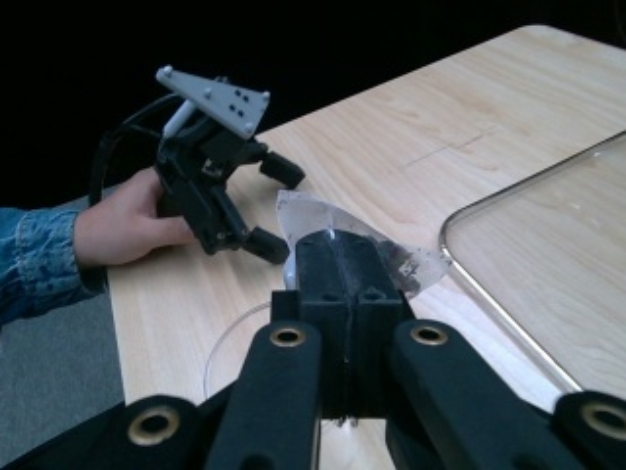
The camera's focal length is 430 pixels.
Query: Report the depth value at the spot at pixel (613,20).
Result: Depth: 135.6 centimetres.
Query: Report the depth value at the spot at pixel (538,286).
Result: Depth: 29.6 centimetres.
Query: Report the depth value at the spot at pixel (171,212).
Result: Depth: 35.4 centimetres.
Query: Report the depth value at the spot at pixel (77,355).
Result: Depth: 107.4 centimetres.
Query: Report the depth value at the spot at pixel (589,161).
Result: Depth: 37.4 centimetres.
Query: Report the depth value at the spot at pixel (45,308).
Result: Depth: 36.1 centimetres.
